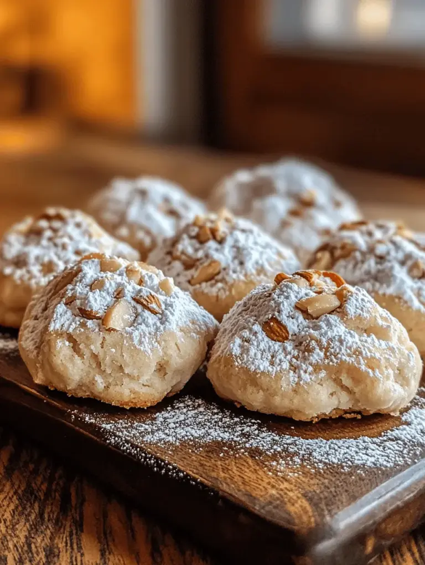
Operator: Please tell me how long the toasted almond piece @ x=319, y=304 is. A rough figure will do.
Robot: 1 cm
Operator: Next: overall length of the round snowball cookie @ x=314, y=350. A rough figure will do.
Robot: 5 cm
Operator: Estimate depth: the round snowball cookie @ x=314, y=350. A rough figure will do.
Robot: 30 cm
